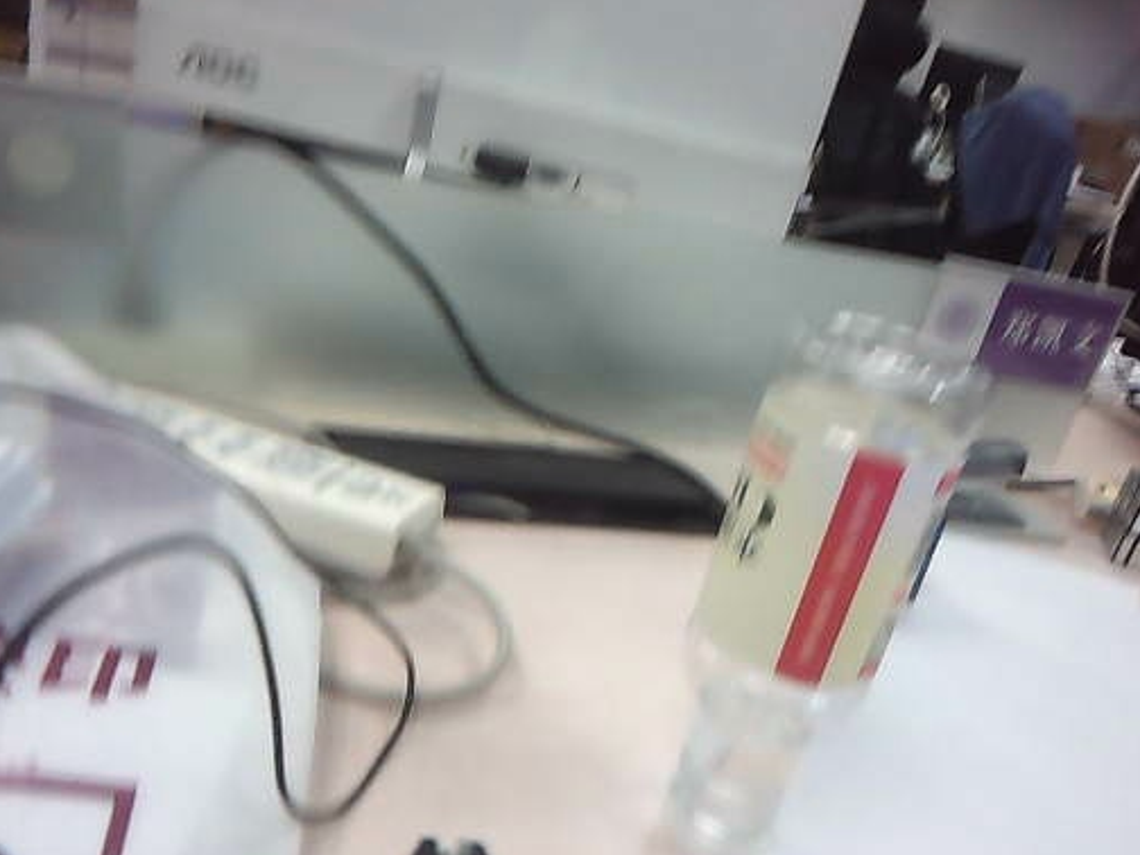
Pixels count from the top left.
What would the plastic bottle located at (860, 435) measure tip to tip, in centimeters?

about 20 cm

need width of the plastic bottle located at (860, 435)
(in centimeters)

about 6 cm

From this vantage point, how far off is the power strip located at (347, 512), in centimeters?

about 47 cm

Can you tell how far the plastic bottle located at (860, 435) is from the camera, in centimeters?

about 30 cm

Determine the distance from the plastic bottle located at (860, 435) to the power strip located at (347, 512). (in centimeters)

about 25 cm

